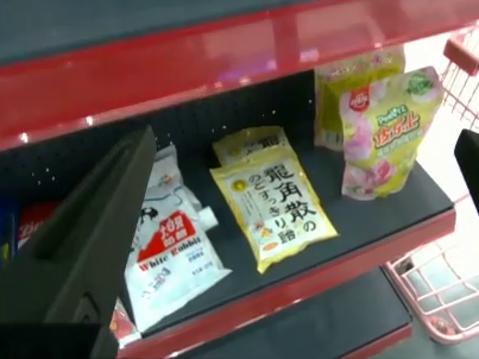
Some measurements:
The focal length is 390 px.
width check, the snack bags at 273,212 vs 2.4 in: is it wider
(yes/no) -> Yes
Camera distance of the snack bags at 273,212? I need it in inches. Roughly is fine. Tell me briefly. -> Somewhere near 23 in.
